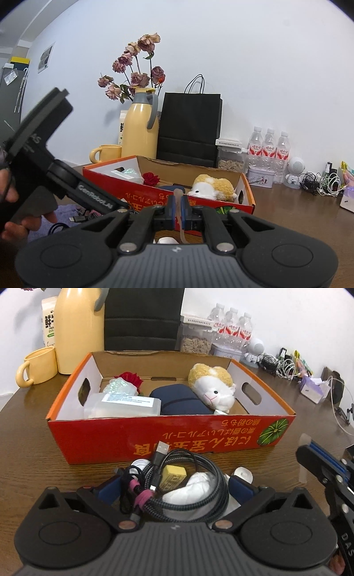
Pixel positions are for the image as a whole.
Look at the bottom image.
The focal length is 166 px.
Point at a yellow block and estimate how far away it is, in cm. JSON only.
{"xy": [173, 475], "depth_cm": 15.0}
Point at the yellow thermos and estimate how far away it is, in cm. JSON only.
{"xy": [77, 328], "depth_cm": 26.8}
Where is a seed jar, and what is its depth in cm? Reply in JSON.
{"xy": [194, 341], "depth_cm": 46.9}
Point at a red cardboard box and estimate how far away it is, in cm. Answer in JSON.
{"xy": [168, 432], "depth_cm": 16.5}
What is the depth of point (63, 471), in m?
0.16
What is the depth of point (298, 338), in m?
0.58
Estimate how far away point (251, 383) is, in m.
0.30
